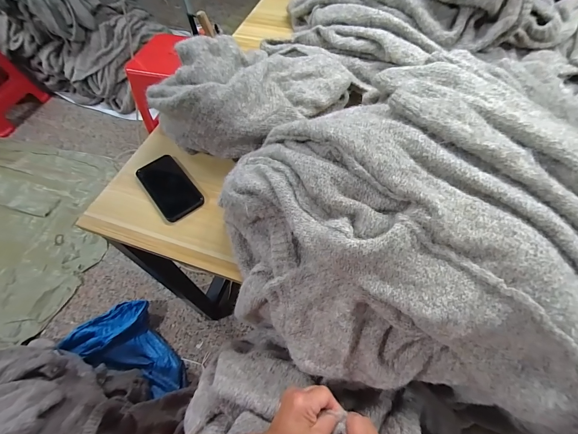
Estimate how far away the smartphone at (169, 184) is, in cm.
58.0
